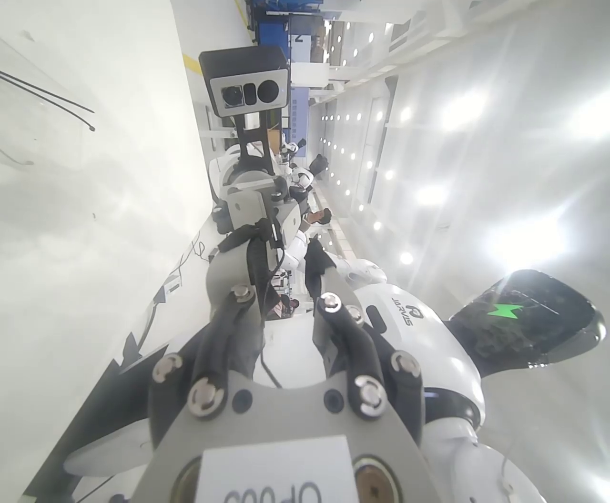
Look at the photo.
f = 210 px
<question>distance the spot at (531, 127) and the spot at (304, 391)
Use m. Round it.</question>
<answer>4.74 m.</answer>
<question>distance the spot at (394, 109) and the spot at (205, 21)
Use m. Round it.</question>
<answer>4.66 m.</answer>
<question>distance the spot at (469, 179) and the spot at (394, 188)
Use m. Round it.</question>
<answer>1.79 m.</answer>
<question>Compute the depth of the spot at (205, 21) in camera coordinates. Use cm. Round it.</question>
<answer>258 cm.</answer>
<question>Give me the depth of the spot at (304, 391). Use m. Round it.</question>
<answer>0.06 m.</answer>
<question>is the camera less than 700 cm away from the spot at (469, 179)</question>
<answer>Yes.</answer>
